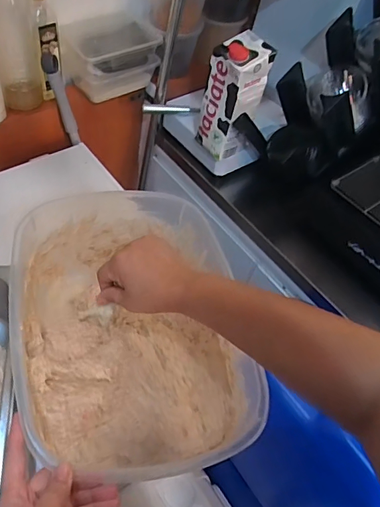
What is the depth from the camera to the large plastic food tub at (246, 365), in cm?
54.0
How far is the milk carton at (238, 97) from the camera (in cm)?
74.9
